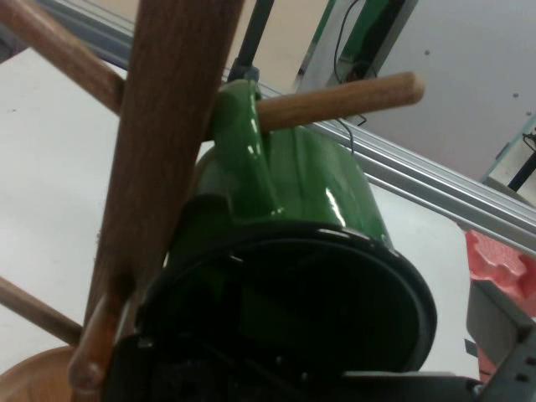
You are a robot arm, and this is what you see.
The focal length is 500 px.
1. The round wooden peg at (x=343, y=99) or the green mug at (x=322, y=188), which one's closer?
The closer one is the round wooden peg.
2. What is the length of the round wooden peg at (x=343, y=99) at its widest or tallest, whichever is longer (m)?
0.042 m.
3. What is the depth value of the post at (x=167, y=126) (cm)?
Roughly 12.6 cm.
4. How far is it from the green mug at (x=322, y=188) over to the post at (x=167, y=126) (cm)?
~5.4 cm
